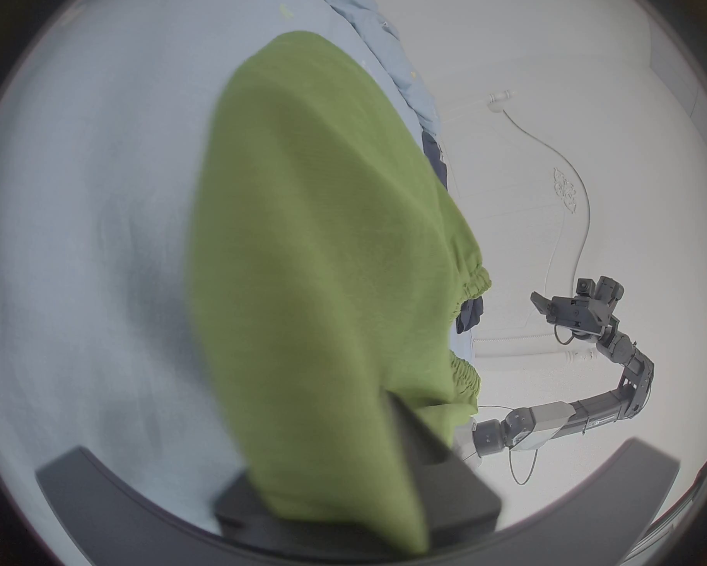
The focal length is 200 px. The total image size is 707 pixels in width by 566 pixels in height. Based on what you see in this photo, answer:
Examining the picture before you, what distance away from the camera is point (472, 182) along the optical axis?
82.9 cm

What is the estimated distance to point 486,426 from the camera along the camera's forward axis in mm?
347

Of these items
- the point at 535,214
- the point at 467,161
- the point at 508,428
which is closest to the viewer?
the point at 508,428

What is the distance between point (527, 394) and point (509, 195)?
0.870 metres

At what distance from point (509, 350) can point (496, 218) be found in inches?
22.54

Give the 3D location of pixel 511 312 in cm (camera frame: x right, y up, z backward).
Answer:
(64.8, -11.9, -68.7)

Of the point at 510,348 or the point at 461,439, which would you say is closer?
the point at 461,439

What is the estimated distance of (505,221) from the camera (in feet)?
2.397

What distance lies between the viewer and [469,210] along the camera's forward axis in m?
0.831

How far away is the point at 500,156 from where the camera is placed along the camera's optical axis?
2.453 ft

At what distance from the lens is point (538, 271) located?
0.636 m

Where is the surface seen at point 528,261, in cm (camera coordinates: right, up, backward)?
(72.2, 9.3, -66.4)

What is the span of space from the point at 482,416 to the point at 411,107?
4.049 feet

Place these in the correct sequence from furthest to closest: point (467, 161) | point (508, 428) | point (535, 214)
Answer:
point (467, 161)
point (535, 214)
point (508, 428)

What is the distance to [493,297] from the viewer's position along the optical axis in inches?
28.96

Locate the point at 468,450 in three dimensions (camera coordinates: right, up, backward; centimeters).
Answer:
(25.2, -36.8, -31.7)

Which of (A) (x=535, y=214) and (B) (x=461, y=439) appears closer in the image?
(B) (x=461, y=439)

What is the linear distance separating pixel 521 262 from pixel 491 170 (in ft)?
1.551

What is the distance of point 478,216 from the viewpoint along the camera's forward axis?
2.642 feet

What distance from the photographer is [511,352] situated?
0.664 meters

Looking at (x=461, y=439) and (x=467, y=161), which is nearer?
(x=461, y=439)

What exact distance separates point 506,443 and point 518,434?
1.46 inches

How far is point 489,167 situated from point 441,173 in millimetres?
566
